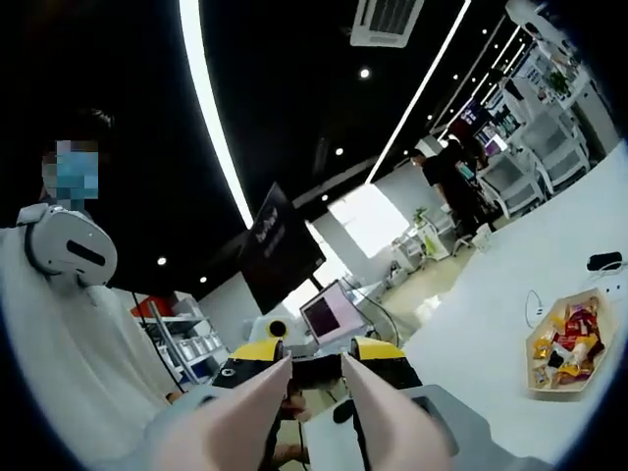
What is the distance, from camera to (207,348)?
7.173 ft

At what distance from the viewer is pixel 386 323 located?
2.320 m

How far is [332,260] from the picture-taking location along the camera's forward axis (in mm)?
5064

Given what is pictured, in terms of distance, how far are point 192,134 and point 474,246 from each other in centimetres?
422.9

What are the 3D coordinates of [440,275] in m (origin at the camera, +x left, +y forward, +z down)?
(-2.026, 2.980, 0.539)

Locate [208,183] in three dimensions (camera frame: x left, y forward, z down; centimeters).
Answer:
(151.1, 251.6, -82.9)

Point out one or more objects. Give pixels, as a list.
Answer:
- snacks (572, 341)
- tray (535, 369)

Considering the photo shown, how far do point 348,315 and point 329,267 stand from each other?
13.806 feet

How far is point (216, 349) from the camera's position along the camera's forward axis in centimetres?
241.4

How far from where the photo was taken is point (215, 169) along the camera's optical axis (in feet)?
7.924

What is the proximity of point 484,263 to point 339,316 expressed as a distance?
2.200 feet

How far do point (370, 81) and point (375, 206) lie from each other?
3.551 meters

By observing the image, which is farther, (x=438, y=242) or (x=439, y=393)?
(x=438, y=242)

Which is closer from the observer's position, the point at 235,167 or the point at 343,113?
the point at 235,167

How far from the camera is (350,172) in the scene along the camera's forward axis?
4524mm

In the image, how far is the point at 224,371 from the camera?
0.068 meters

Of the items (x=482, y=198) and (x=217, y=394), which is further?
(x=482, y=198)

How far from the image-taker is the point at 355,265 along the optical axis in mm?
5052
